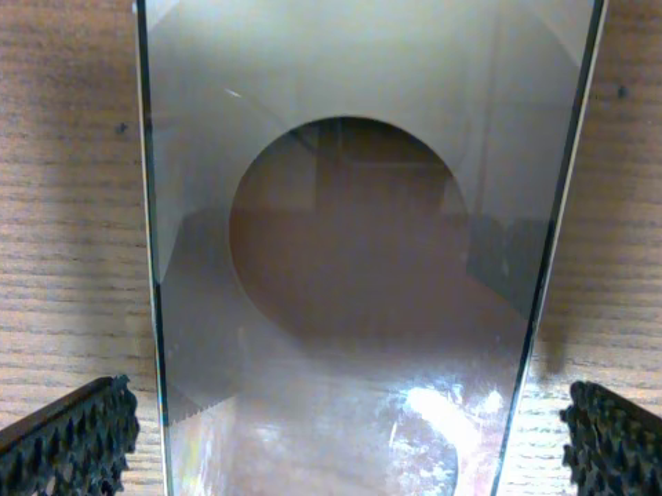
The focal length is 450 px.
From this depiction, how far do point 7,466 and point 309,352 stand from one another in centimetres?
5.2

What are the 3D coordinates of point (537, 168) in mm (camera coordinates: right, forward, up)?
(39, 81, 15)

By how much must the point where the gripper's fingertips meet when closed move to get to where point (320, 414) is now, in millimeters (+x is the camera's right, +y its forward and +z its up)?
(-7, 5, -3)

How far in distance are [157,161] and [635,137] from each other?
3.64 inches

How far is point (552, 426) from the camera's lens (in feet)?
0.345

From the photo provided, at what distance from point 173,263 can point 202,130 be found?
0.027 metres

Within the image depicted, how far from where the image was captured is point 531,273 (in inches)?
3.42

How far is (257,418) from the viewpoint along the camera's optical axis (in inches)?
3.98

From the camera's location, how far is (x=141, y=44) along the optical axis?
0.079 meters

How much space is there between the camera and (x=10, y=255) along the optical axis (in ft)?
0.327

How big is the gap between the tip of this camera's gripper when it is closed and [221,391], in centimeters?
2.9

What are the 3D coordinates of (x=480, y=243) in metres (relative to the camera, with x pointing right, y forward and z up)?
(0.029, 0.086, 0.001)

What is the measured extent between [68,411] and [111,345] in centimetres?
2.9

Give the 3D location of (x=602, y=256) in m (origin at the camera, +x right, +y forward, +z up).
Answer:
(0.058, 0.092, -0.002)

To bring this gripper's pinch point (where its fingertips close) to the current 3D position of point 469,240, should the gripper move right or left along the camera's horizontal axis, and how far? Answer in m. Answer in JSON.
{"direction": "right", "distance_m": 0.022}

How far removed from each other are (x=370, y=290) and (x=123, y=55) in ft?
0.213

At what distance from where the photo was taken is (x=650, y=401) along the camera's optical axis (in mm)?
102

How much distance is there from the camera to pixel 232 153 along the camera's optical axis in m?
0.084

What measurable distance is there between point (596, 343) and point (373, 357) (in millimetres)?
52

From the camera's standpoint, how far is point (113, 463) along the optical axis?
3.46 inches

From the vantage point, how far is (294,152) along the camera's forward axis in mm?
83

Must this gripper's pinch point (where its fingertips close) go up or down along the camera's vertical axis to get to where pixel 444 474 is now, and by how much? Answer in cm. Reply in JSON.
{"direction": "down", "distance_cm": 2.0}
